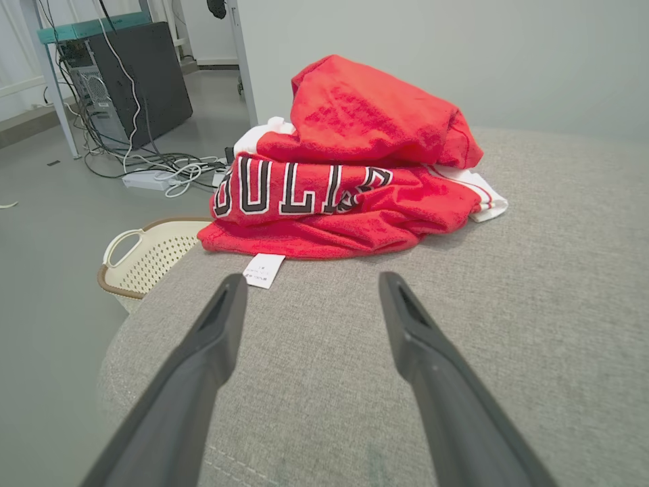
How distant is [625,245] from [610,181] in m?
0.101

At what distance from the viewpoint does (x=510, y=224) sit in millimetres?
254

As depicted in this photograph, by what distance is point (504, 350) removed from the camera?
17.9 cm

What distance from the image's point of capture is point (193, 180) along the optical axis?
1287 millimetres

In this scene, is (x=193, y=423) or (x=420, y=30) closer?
(x=193, y=423)

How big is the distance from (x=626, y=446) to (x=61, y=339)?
3.319 ft

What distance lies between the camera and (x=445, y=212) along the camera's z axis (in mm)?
228

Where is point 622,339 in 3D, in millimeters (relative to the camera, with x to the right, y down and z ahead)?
(163, 52, 173)

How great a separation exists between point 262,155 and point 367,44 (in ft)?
1.904

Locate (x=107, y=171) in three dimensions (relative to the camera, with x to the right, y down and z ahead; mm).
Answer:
(-958, -319, 1451)

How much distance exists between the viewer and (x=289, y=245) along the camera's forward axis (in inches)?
10.18

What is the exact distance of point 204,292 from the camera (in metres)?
0.249

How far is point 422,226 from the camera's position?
0.238 meters

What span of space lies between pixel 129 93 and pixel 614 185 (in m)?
1.709

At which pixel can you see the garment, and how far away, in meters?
(356, 162), 0.267 meters

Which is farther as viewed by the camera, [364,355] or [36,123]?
[36,123]

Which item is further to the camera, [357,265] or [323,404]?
[357,265]

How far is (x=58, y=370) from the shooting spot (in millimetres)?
704
